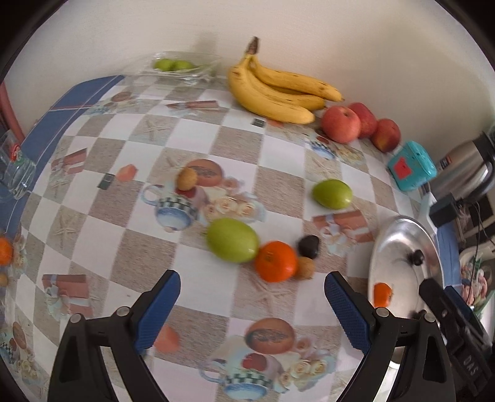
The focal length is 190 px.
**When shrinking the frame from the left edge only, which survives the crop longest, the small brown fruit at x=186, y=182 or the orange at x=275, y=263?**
the orange

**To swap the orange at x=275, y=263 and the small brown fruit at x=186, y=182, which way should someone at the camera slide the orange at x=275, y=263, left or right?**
left

